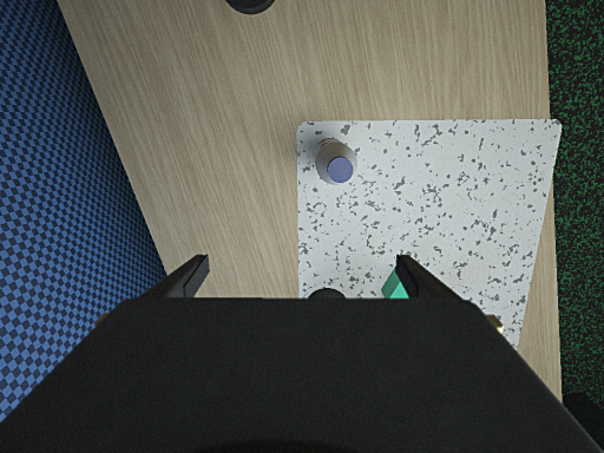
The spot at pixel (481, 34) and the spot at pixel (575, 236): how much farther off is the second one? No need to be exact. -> 0.86 metres
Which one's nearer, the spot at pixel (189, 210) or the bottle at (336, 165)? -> the bottle at (336, 165)
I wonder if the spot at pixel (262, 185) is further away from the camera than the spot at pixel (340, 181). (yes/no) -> yes
